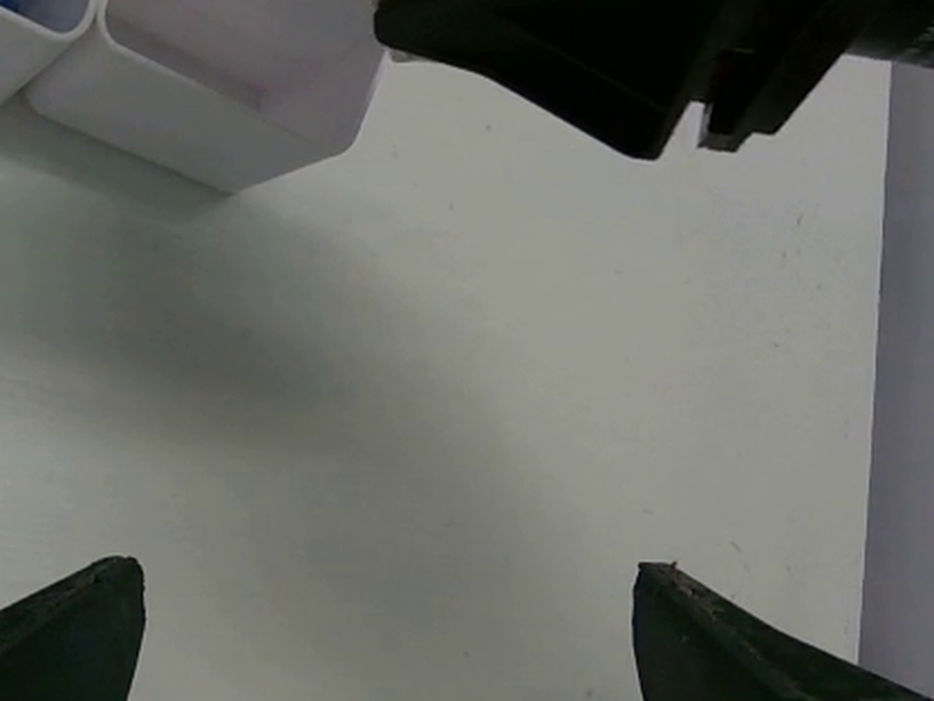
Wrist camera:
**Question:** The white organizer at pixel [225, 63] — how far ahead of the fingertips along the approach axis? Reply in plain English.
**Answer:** The white organizer at pixel [225, 63]: 26.4 centimeters.

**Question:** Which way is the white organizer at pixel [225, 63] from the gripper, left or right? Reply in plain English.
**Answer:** left

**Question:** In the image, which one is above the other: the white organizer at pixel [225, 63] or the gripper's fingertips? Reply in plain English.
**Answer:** The white organizer at pixel [225, 63] appears above the gripper's fingertips in the image.

